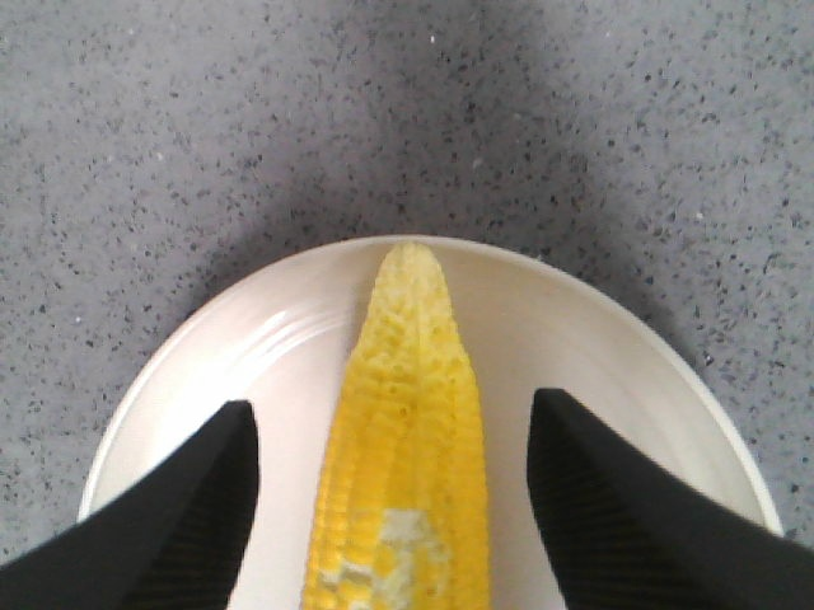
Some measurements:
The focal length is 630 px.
gripper nearer the white plate at (x=270, y=343) vs the cob at (x=400, y=534) ... the cob
